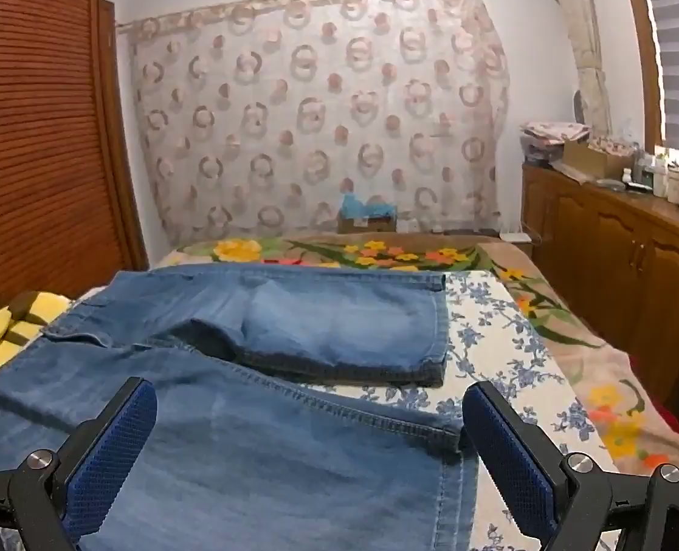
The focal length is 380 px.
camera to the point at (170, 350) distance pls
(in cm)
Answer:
Looks like 33.9 cm.
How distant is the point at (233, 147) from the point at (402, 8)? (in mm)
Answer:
Around 1336 mm.
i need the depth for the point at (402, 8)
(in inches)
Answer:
69.2 in from the camera.
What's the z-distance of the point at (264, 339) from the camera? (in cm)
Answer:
I'd estimate 36.1 cm.
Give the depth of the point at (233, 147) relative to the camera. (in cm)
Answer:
Estimated at 212.4 cm.
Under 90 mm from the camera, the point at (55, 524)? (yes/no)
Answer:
Yes
